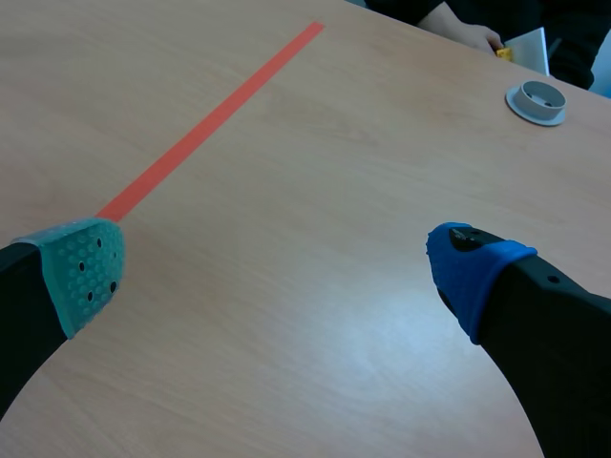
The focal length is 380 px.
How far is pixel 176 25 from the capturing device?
490 millimetres

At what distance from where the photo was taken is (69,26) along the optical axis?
457 mm

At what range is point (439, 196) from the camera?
381 mm

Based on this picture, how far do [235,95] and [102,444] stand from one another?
34.9cm

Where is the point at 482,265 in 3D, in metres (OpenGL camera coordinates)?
(0.040, -0.009, -0.088)

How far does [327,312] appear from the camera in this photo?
0.294 meters

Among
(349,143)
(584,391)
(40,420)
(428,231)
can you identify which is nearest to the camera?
(584,391)

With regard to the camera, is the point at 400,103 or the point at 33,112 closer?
the point at 33,112

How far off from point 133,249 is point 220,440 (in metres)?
0.160

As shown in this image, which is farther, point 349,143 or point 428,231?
point 349,143

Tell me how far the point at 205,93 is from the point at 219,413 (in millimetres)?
331

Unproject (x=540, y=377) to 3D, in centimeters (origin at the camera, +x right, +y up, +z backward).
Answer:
(4.5, -3.0, -7.3)

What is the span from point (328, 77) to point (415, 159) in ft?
0.525

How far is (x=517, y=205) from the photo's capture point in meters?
0.389

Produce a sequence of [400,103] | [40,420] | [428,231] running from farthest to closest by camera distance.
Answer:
[400,103]
[428,231]
[40,420]

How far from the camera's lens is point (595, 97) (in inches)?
20.95

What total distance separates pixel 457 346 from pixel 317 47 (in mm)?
416

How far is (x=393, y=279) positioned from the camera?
1.045 ft

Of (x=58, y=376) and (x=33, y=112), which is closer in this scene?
(x=58, y=376)

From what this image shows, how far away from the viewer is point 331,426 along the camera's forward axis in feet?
0.817

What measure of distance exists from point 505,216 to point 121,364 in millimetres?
366

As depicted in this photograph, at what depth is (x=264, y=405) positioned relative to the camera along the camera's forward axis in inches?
9.90

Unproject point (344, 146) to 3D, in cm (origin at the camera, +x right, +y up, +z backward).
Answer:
(3.5, 8.7, -40.3)
